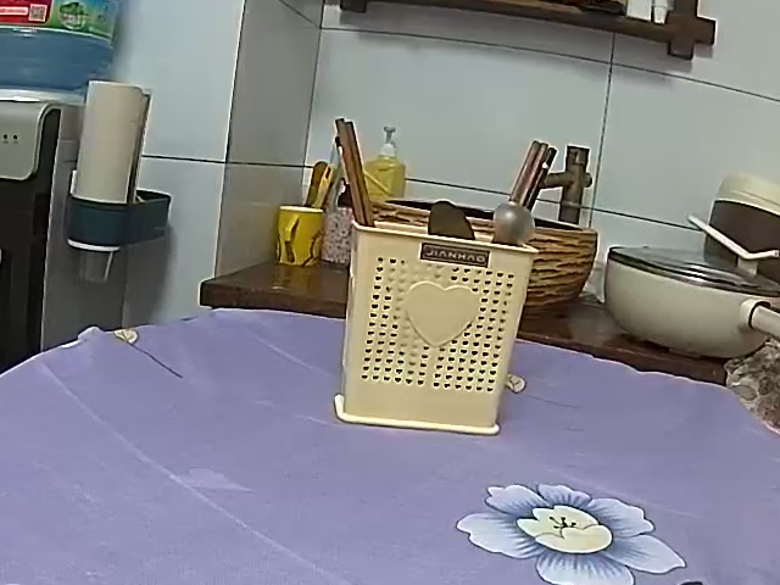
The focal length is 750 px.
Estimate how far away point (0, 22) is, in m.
0.900
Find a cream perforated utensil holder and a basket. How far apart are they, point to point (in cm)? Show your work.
Cream perforated utensil holder: at (435, 307), depth ≈ 56.8 cm
Basket: at (564, 252), depth ≈ 107.1 cm
Offset in the image plane ≈ 28.3 cm
Depth offset = 107.1 − 56.8 = 50.3 cm
Total distance = √(offset in the image plane² + depth offset²) = √(28.3² + 50.3²) = 57.7 cm
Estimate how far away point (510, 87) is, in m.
1.380
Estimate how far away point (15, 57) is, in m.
0.940
